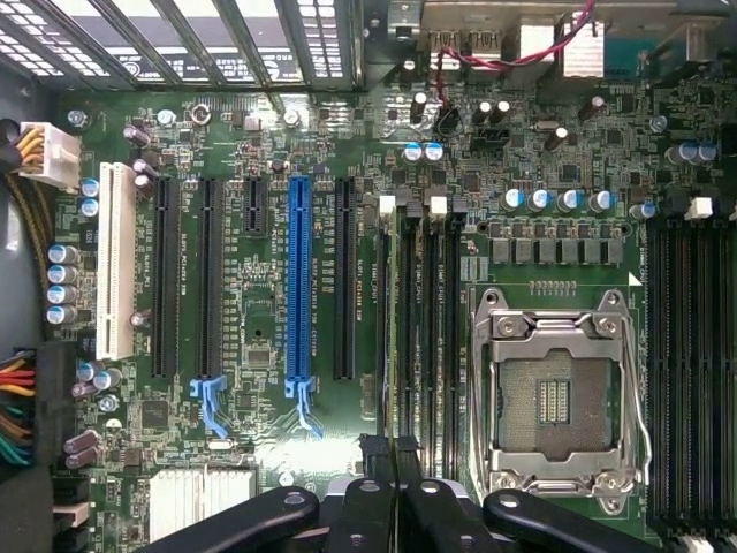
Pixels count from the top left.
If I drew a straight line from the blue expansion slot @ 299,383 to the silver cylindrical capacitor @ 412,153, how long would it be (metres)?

0.113 meters.

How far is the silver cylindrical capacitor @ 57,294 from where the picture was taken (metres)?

0.200 meters.

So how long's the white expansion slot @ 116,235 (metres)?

0.085 meters.

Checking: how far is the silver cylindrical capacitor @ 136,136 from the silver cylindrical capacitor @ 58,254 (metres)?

0.063 meters.

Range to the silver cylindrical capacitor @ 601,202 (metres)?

0.203 meters.

